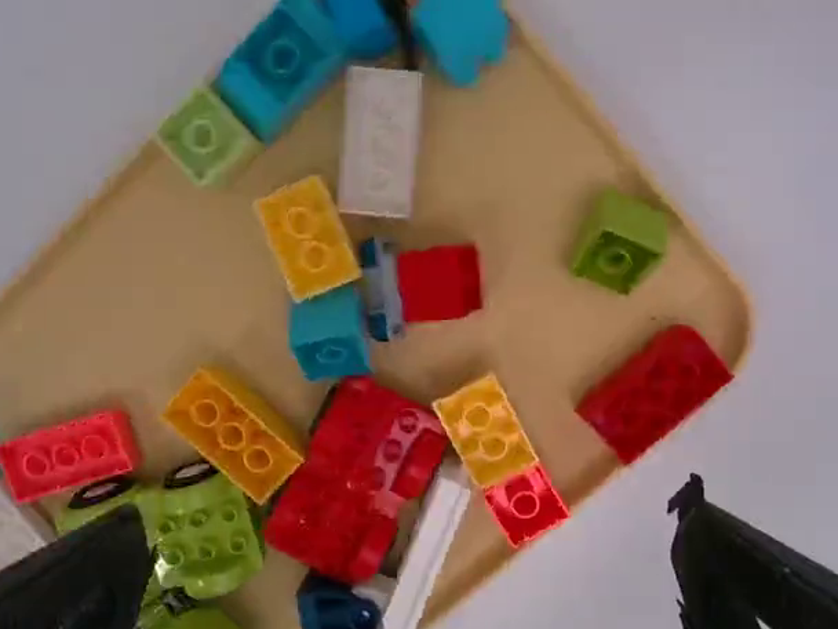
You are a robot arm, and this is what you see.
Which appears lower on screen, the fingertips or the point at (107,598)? the point at (107,598)
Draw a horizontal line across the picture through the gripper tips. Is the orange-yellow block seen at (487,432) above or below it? above
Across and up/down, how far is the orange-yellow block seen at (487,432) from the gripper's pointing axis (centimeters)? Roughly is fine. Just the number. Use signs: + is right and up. (+4, -8)
